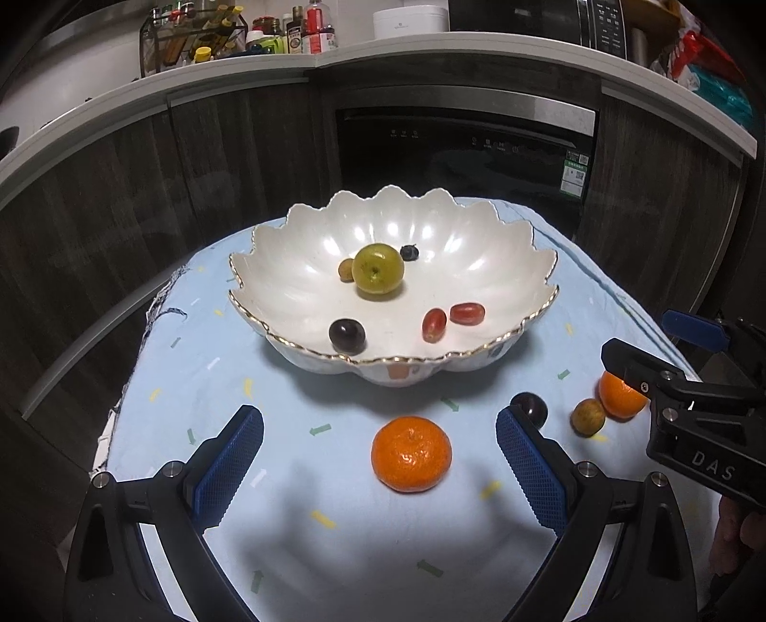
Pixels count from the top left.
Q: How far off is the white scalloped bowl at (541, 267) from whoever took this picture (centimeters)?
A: It's roughly 21.9 centimeters from the lens.
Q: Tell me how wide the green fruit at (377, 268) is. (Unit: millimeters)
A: It's about 47 millimeters across.
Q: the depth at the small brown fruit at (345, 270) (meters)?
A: Around 0.289 meters.
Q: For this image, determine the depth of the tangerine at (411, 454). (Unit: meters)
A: I'd say 0.139 meters.
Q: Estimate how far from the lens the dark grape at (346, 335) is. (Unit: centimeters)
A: 21.3 centimeters, roughly.
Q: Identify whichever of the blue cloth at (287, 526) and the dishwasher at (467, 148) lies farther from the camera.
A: My answer is the dishwasher.
